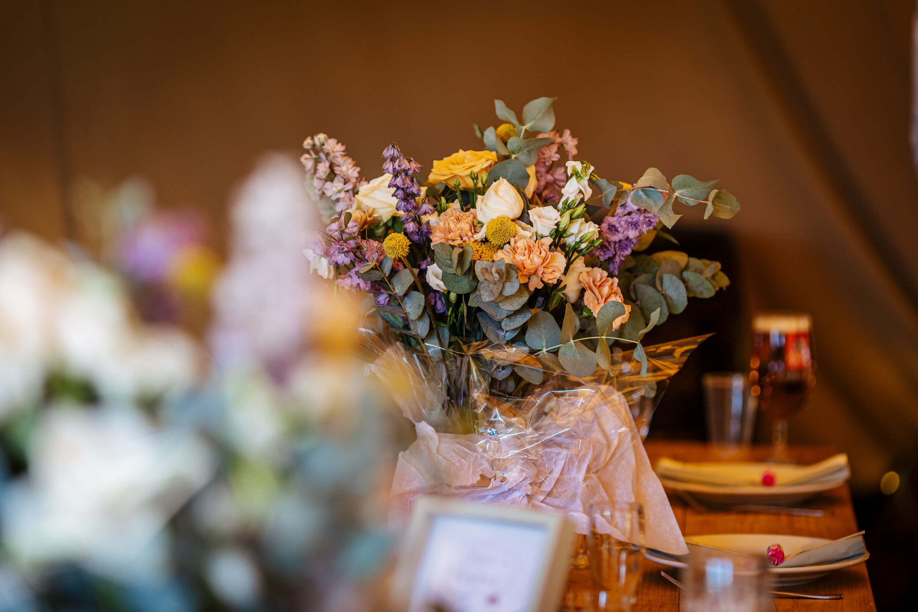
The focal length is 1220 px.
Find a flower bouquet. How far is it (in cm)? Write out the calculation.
Position in the image: (519, 306)
Edge pixels: (394, 145), (673, 545)
Apparent size = sqrt((673 - 394)^2 + (545 - 145)^2) = 488 px
True size: about 52.6 cm
Distance from the camera = focal length * true size / apparent size = 1220 * 52.6 / 488 = 131.5 cm
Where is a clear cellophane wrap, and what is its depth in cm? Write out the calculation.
Position in the image: (531, 430)
Edge pixels: (372, 370), (644, 452)
Apparent size = sqrt((644 - 372)^2 + (452 - 370)^2) = 284 px
True size: about 30.7 cm
Distance from the camera = focal length * true size / apparent size = 1220 * 30.7 / 284 = 131.9 cm
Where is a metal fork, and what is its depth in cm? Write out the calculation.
Position in the image: (772, 592)
Edge pixels: (660, 574), (842, 597)
Apparent size = sqrt((842 - 660)^2 + (597 - 574)^2) = 183 px
True size: about 19.3 cm
Distance from the camera = focal length * true size / apparent size = 1220 * 19.3 / 183 = 128.7 cm
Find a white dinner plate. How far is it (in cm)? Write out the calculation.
Position in the image: (759, 550)
Edge pixels: (647, 550), (862, 562)
Apparent size = sqrt((862 - 647)^2 + (562 - 550)^2) = 215 px
True size: about 24.8 cm
Distance from the camera = focal length * true size / apparent size = 1220 * 24.8 / 215 = 140.7 cm
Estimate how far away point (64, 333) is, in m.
0.766
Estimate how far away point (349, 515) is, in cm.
71.5
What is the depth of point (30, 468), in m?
0.722
